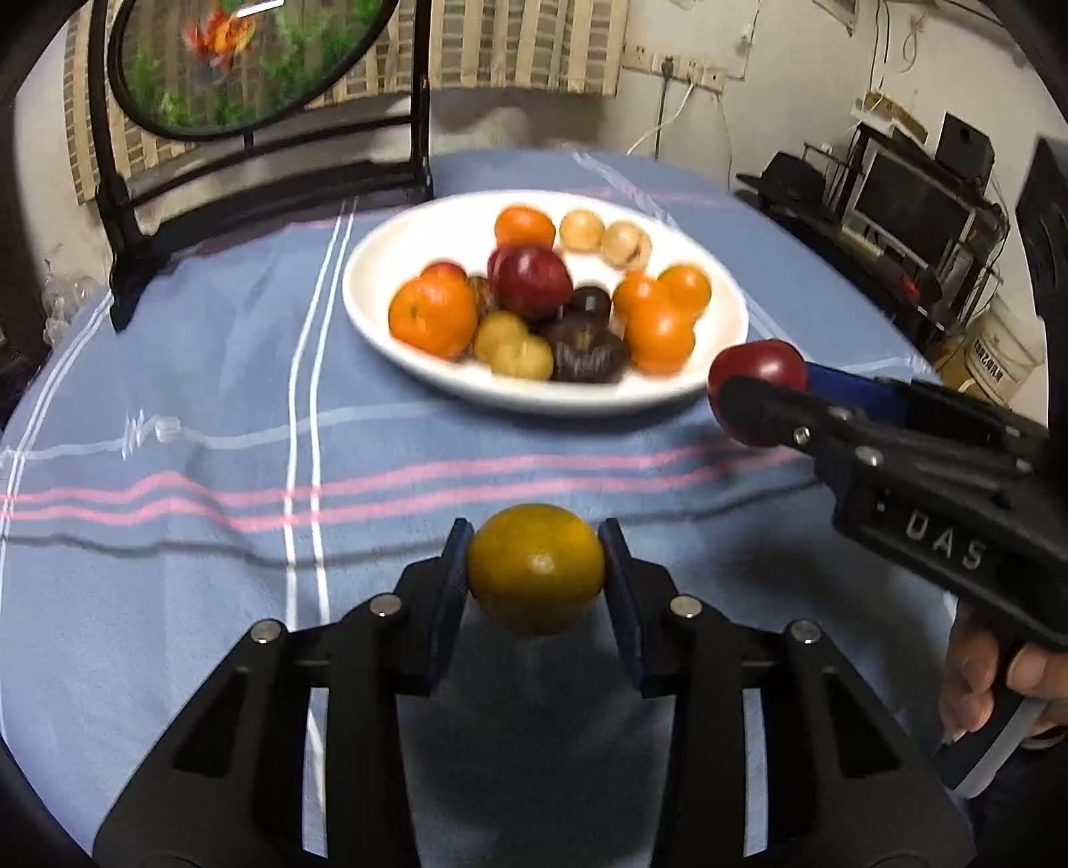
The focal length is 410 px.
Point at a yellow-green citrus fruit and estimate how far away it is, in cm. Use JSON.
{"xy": [536, 567], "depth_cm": 9.5}
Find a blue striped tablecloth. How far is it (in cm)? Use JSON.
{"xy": [200, 414], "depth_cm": 17.7}
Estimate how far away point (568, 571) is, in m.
0.096
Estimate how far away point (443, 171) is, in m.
0.424
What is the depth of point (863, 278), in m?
0.719
